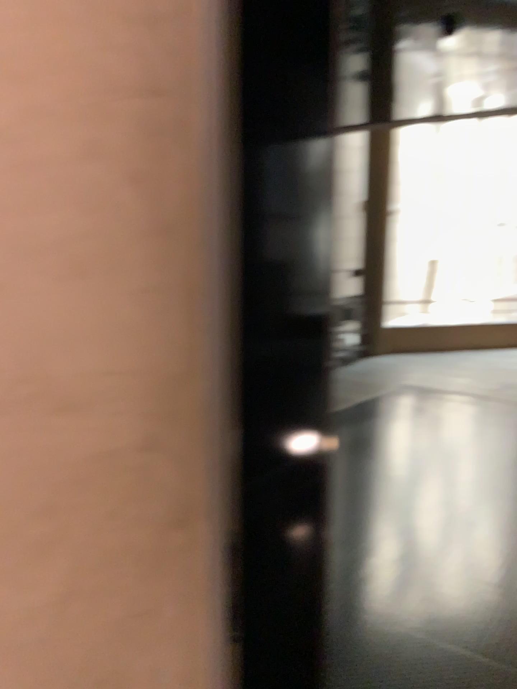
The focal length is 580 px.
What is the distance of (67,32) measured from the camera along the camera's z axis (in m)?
0.61

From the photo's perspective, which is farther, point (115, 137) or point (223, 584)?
point (223, 584)

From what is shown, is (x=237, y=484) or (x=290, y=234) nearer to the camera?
(x=237, y=484)

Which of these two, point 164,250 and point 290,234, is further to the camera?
point 290,234

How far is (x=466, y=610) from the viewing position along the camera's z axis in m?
2.60

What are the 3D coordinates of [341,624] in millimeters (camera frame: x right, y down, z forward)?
(350, 1197, 2467)

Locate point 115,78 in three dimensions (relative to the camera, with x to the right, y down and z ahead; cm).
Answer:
(-16, -29, 64)

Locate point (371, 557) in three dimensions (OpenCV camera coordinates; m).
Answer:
(0.59, 1.13, 3.07)

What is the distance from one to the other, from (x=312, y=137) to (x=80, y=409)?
596 mm

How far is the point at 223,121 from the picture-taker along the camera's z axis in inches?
28.8

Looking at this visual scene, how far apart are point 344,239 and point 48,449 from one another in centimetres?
64

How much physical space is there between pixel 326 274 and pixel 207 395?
36 centimetres

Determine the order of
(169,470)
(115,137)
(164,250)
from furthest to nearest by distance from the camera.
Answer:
(169,470) → (164,250) → (115,137)

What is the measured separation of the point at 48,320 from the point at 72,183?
151 millimetres

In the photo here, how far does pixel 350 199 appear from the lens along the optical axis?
1049mm

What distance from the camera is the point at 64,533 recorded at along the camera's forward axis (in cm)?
68

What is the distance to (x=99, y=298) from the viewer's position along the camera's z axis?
0.67 meters

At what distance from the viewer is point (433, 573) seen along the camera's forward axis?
290 centimetres

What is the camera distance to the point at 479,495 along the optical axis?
3.80m

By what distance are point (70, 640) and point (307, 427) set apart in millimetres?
502

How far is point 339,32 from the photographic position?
3.18ft

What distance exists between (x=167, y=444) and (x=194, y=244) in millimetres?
260

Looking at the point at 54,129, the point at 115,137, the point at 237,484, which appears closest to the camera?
the point at 54,129
